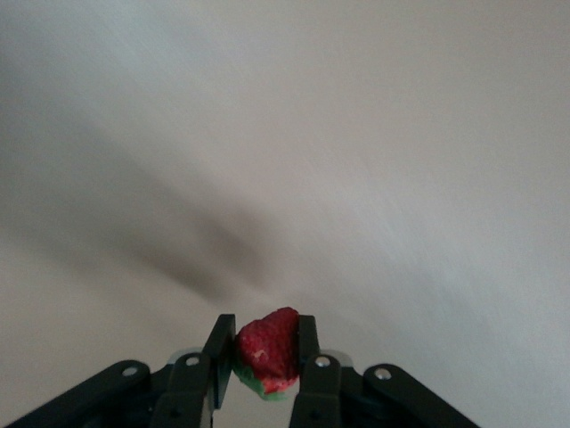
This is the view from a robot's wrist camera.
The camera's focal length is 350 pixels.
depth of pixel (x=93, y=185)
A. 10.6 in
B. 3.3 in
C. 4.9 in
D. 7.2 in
D.
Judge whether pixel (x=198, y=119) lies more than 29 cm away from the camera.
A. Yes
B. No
B.
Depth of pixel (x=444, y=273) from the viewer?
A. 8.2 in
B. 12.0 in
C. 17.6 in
A.
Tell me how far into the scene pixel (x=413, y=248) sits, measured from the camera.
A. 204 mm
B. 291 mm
A.
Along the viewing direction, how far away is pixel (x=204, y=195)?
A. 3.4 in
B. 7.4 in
B.
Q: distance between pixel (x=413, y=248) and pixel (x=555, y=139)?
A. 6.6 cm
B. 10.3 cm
B.
